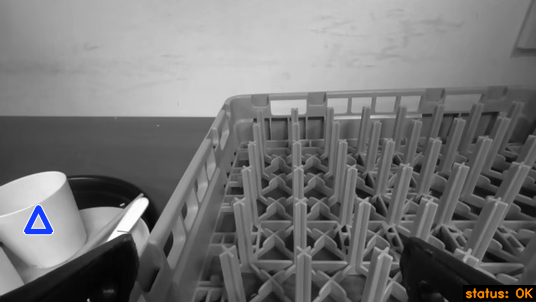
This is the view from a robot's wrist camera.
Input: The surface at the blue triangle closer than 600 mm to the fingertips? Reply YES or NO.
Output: YES
